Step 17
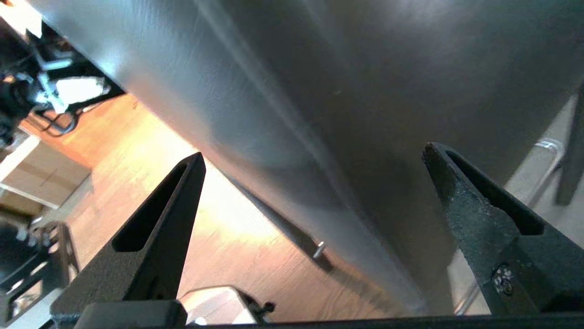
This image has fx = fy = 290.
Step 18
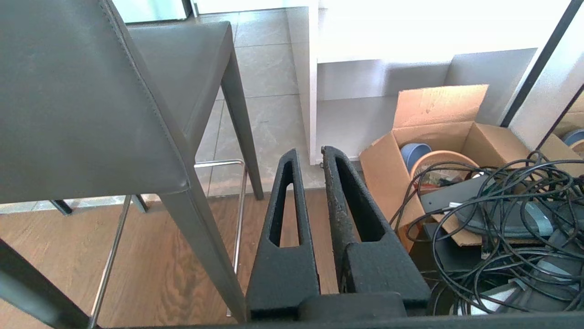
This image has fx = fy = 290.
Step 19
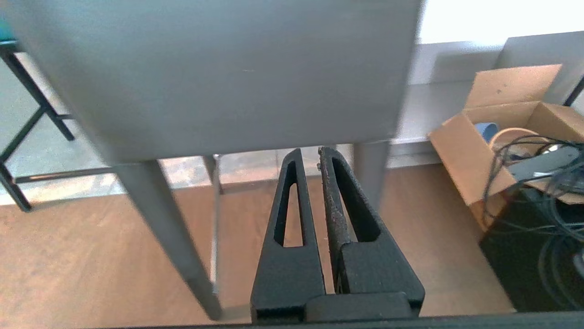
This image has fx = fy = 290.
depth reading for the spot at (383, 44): 28 cm.
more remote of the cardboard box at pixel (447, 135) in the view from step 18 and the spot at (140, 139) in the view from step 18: The cardboard box at pixel (447, 135) in the view from step 18.
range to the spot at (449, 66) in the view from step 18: 108 cm.
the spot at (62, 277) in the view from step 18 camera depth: 81 cm.
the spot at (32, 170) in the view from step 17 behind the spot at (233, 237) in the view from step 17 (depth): 99 cm.
